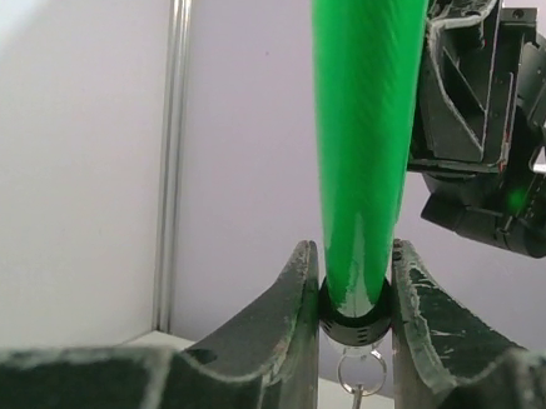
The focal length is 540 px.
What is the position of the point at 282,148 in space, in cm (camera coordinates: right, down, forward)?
(2.1, -10.5, 101.1)

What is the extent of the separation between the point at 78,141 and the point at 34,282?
8.97 inches

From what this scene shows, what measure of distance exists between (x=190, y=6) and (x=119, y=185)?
368 mm

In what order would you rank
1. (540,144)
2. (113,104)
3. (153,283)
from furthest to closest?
(153,283), (113,104), (540,144)

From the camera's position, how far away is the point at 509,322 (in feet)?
2.752

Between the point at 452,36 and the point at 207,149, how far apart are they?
2.899 ft

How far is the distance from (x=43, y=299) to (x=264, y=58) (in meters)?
0.550

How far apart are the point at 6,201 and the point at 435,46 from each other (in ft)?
2.550

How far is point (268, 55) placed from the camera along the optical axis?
1001 mm

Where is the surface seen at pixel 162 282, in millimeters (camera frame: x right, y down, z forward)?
(-219, 157, 1156)

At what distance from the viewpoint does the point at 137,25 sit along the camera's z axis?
984 millimetres

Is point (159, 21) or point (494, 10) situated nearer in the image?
point (494, 10)

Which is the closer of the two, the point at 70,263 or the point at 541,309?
the point at 541,309

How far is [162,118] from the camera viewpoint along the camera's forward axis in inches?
42.78

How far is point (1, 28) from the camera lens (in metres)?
0.782

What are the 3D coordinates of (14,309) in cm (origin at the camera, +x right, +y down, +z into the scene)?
(-37.8, 15.6, 88.1)

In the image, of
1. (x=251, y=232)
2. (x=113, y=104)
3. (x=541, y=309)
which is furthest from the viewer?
(x=251, y=232)

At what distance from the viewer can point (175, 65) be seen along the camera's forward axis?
1075mm

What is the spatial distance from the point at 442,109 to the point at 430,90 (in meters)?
0.010

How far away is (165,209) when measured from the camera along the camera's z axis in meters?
1.127

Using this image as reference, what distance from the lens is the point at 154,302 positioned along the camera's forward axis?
1160mm

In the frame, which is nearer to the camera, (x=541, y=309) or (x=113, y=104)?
(x=541, y=309)

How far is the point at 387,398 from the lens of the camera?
0.890 metres
